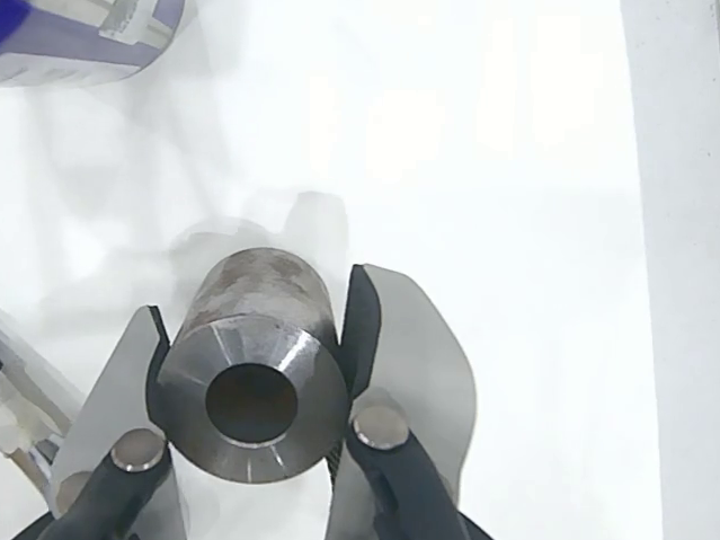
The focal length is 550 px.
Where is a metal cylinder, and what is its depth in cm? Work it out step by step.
Position in the image: (249, 383)
Endpoints: (158, 385), (335, 351)
Size in pixels = √((335 − 158)² + (385 − 351)²) = 180 px
True size ≈ 3.2 cm
Distance = focal length × true size / size in pixels = 550 × 3.2 / 180 = 9.8 cm
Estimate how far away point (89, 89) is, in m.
0.132
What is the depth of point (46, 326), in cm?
15.7
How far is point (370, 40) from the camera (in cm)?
12.8
